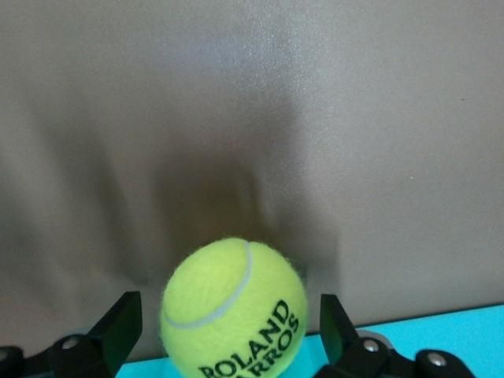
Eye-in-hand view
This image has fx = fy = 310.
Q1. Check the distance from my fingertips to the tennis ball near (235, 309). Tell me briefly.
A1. The distance separating the tennis ball near (235, 309) from the fingertips is 0.048 m.

